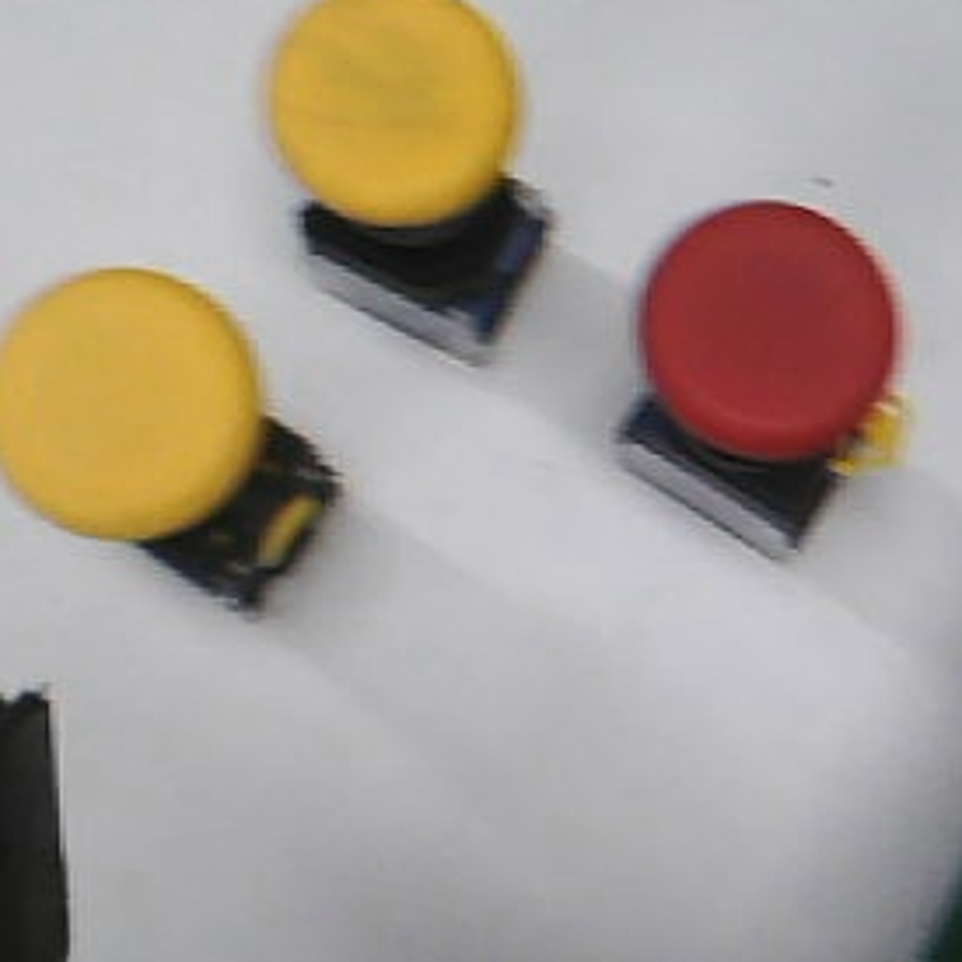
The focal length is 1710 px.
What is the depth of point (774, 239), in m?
0.248
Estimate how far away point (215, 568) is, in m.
0.268
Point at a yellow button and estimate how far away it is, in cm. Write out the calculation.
Location: (124, 383)
Endpoints: (124, 271), (124, 536)
Apparent size = 536 - 271 = 265 px
Physical size ≈ 3.7 cm
Distance from the camera = focal length · physical size / apparent size = 1710 · 3.7 / 265 = 23.9 cm
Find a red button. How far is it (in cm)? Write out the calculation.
Location: (771, 320)
Endpoints: (641, 332), (897, 332)
Apparent size = 897 - 641 = 256 px
Physical size ≈ 3.6 cm
Distance from the camera = focal length · physical size / apparent size = 1710 · 3.6 / 256 = 24.0 cm
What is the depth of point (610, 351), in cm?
32.0
